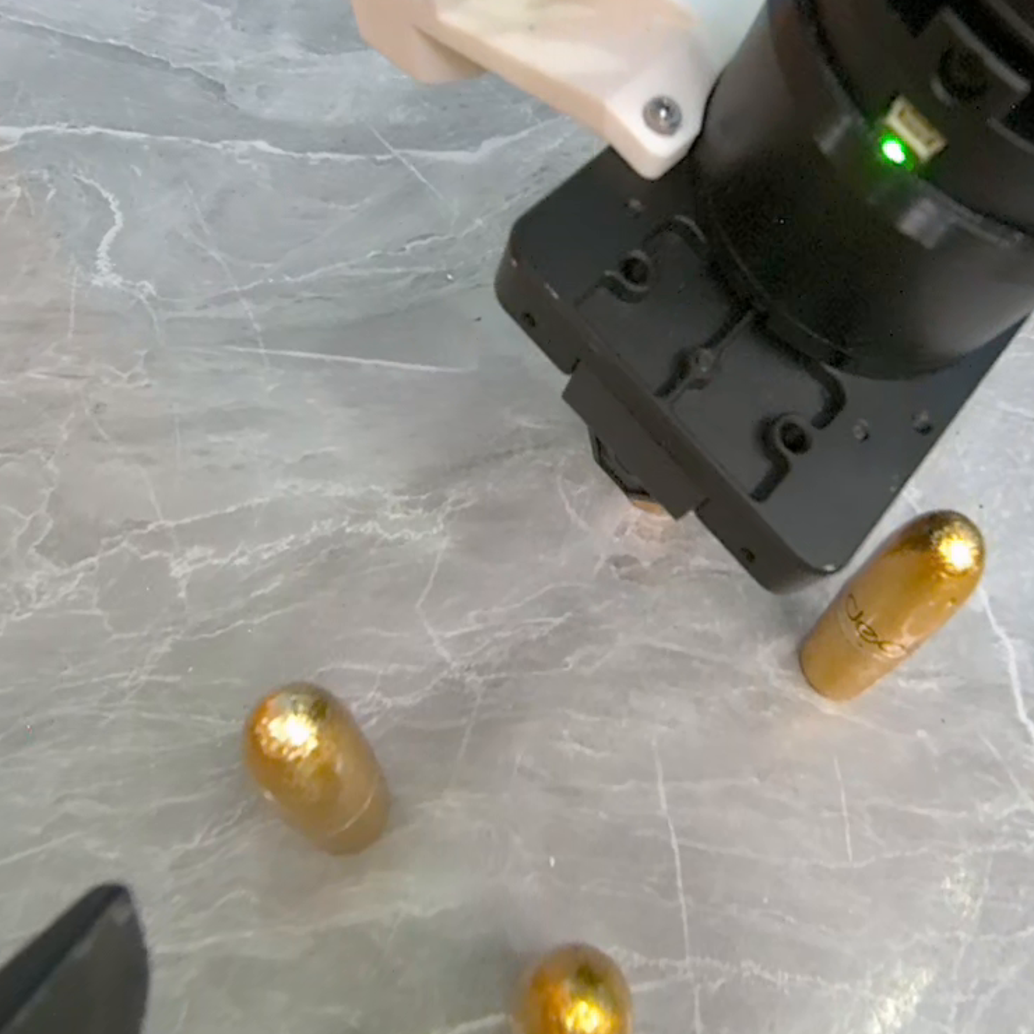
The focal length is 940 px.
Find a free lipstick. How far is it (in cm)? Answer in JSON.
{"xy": [573, 1013], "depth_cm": 13.1}
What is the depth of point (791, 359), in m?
0.140
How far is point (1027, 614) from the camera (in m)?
0.245
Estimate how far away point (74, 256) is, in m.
0.271
